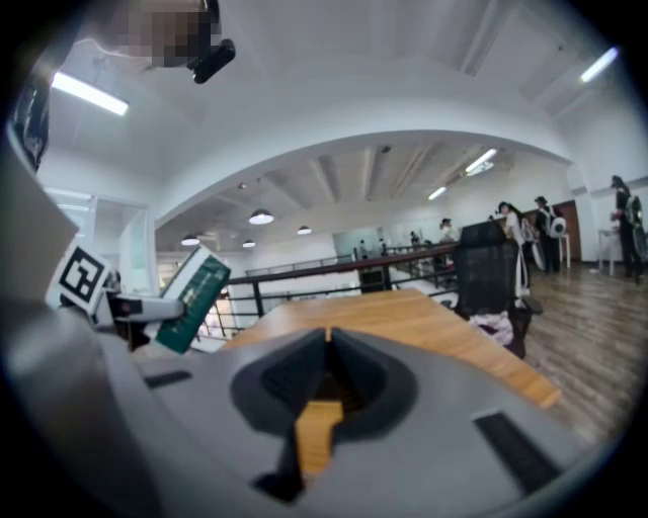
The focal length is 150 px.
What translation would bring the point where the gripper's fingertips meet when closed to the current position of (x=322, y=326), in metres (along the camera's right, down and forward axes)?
(-0.025, 0.280, 0.549)

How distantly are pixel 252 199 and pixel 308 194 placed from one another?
207.5 cm

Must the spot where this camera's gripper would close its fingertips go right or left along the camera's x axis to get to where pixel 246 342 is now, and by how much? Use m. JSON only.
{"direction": "left", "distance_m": 0.350}

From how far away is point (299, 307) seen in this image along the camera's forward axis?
97.3 cm

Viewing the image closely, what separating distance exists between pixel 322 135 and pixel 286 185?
12.411 ft

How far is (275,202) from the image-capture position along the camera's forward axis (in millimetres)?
5602

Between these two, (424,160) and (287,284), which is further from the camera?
(287,284)

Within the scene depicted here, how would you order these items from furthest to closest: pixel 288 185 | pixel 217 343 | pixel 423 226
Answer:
1. pixel 423 226
2. pixel 288 185
3. pixel 217 343

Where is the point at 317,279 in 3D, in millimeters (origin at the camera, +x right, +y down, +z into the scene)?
(-469, 1029, 5857)

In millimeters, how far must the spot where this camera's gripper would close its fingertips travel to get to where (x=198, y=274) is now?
225

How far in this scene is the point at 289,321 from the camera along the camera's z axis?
753 mm

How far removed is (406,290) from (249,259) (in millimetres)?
7549

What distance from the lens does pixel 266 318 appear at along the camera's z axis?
2.701ft

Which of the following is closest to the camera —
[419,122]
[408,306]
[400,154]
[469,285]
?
[408,306]

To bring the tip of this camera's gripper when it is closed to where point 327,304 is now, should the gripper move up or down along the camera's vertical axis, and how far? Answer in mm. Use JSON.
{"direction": "down", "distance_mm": 278}

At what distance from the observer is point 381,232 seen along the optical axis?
20.589ft

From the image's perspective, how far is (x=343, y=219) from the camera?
6482 mm

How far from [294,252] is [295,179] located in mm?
3298

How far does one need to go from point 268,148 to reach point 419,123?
1.556m

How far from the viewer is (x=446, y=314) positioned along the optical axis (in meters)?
0.528

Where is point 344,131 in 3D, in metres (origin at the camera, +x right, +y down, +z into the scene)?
(0.145, -1.169, 1.224)

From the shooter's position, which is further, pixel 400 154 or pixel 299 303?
pixel 400 154

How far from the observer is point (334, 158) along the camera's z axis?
3.722 m

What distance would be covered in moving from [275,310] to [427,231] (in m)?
6.672

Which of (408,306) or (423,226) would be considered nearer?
(408,306)

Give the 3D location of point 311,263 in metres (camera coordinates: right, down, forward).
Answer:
(-0.791, 0.446, 6.597)

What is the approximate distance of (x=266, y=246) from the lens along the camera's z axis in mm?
6946
